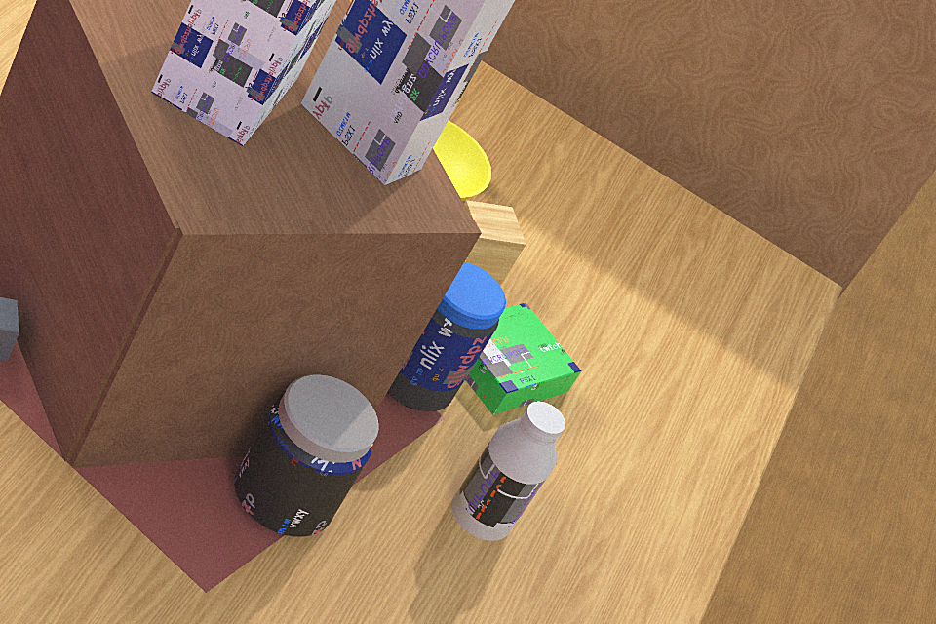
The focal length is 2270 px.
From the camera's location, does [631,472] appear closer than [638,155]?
Yes

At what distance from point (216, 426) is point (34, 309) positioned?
15.1cm

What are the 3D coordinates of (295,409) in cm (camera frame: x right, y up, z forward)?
(-11.6, -6.6, 153.1)

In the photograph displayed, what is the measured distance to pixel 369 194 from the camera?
4.955ft

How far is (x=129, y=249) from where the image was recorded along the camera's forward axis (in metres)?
1.456

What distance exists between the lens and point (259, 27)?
143.4 cm

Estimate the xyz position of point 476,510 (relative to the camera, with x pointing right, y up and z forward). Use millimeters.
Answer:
(6, -144, 1649)

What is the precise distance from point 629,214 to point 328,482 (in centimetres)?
58.4

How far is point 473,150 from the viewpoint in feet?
6.411

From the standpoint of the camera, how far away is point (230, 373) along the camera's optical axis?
60.47 inches

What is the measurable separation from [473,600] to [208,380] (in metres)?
0.254

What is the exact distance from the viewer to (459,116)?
2028mm

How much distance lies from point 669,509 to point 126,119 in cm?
56.6

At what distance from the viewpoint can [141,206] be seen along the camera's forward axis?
1440 millimetres

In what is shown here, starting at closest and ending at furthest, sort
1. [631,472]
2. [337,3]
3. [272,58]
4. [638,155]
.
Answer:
[272,58], [337,3], [631,472], [638,155]

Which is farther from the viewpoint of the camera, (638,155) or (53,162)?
(638,155)

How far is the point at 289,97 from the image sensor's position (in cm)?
154.8
